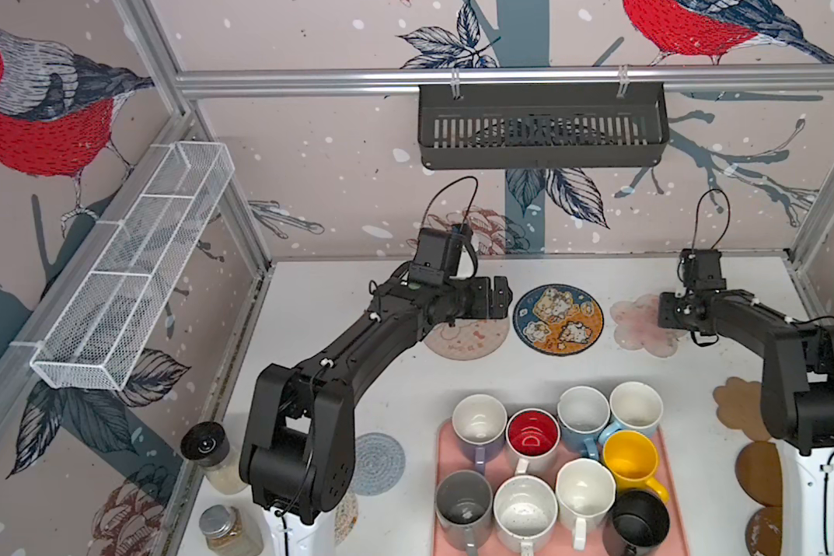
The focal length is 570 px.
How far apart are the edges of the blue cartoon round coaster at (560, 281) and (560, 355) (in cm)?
17.1
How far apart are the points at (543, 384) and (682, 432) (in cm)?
25.4
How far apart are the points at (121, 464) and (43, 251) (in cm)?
32.9
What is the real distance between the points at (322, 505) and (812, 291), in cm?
112.2
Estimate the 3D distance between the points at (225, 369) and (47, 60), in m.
0.592
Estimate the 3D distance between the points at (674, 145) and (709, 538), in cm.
69.6
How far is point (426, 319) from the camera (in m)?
0.707
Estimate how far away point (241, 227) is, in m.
1.178
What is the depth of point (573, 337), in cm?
109.3
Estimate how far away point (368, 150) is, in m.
1.081
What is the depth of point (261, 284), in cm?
125.5
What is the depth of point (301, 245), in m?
1.257
